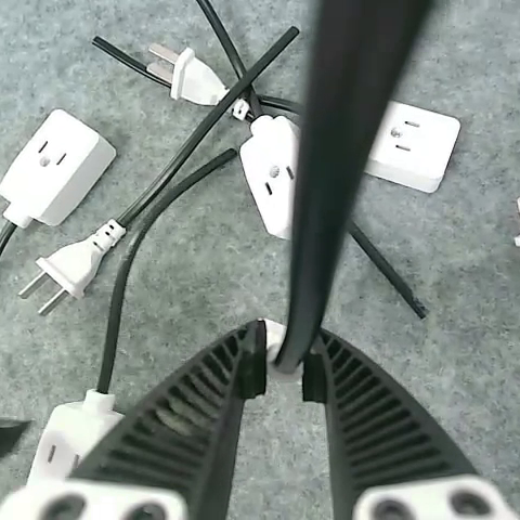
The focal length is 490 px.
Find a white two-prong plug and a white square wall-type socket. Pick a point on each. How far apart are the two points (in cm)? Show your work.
White two-prong plug: pixel (73, 264), depth: about 22.5 cm
White square wall-type socket: pixel (417, 138), depth: about 21.2 cm
Offset across the image: about 16.5 cm
Depth offset = 22.5 - 21.2 = 1.3 cm
Distance = sqrt(offset across the image^2 + depth offset^2) = sqrt(16.5^2 + 1.3^2) = 16.6 cm
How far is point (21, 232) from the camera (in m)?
0.243
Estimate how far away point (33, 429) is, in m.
0.221
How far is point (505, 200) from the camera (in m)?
0.222
